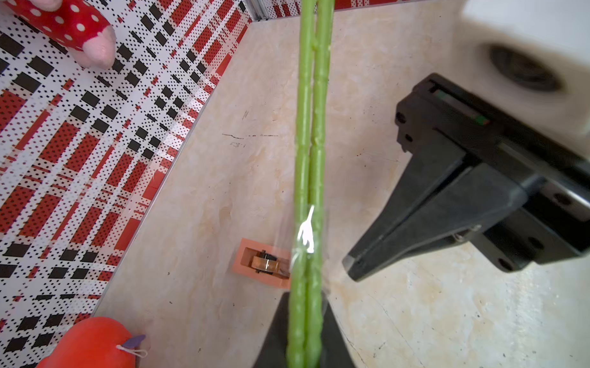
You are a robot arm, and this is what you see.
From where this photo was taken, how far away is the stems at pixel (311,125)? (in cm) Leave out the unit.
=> 6.6
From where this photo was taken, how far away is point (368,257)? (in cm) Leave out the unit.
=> 10.9
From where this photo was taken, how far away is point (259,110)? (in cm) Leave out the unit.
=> 48.1
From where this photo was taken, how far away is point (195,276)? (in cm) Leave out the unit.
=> 38.3
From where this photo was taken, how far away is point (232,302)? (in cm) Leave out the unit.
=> 34.2
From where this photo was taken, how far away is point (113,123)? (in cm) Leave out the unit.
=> 44.0
